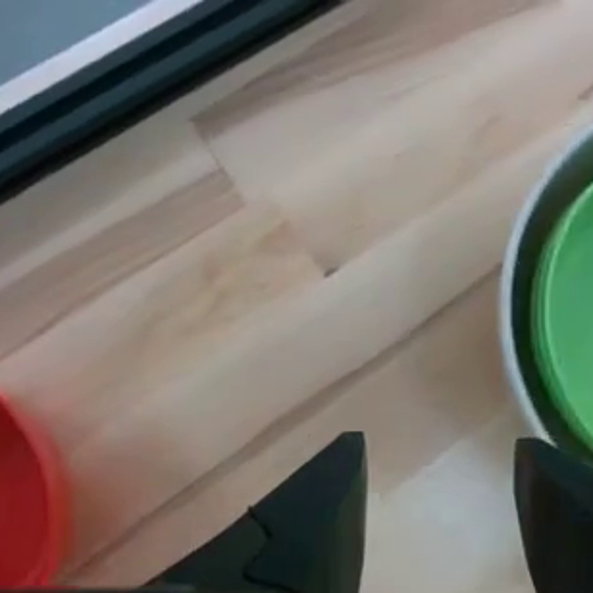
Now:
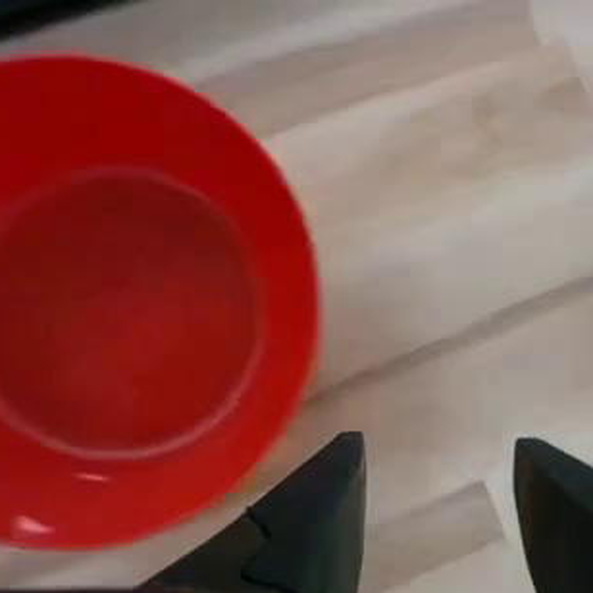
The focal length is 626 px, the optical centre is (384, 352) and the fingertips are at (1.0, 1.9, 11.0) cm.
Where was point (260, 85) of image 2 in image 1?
[19, 299]
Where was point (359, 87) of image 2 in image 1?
[99, 281]
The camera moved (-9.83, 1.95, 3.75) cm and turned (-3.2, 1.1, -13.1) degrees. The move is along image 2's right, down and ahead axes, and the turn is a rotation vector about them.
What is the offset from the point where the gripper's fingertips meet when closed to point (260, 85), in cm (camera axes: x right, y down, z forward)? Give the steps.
Same point in image 1: (19, 299)
Lens distortion: small
With the camera's turn undone = (19, 299) rotated by (3.2, -1.1, 13.1) degrees = (25, 178)
Parallax in x = 25 − 260 = -235 px
Pixels from centre = 25 − 384 = -359 px
Depth = (focal length × move right − pixels from centre × move ahead) / parallax = (626 × (-9.83) − (-359) × 3.75) / (-235) = (-6153.58 − (-1346.25)) / (-235) = -4807.33 / (-235) = 20.5 cm
Right of the camera = (x − centre x) × depth / focal length = (260 − 384) × 20.5 / 626 = -4.1 cm
Down from the camera = (y − centre y) × depth / focal length = (85 − 352) × 20.5 / 626 = -8.7 cm
Offset = (right, down, depth) − fingertips = (-4.1, -8.7, 20.5) − (1.0, 1.9, 11.0) = (-5.1, -10.6, 9.5) cm
Between the fingers? no
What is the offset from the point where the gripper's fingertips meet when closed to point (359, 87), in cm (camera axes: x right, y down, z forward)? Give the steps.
Same point in image 1: (99, 281)
Lens distortion: small
With the camera's turn undone = (99, 281) rotated by (3.2, -1.1, 13.1) degrees = (109, 179)
Parallax in x = 109 − 359 = -250 px
Pixels from centre = 109 − 384 = -275 px
Depth = (focal length × move right − pixels from centre × move ahead) / parallax = (626 × (-9.83) − (-275) × 3.75) / (-250) = (-6153.58 − (-1031.25)) / (-250) = -5122.33 / (-250) = 20.5 cm
Right of the camera = (x − centre x) × depth / focal length = (359 − 384) × 20.5 / 626 = -0.8 cm
Down from the camera = (y − centre y) × depth / focal length = (87 − 352) × 20.5 / 626 = -8.7 cm
Offset = (right, down, depth) − fingertips = (-0.8, -8.7, 20.5) − (1.0, 1.9, 11.0) = (-1.8, -10.6, 9.5) cm
Between the fingers? no
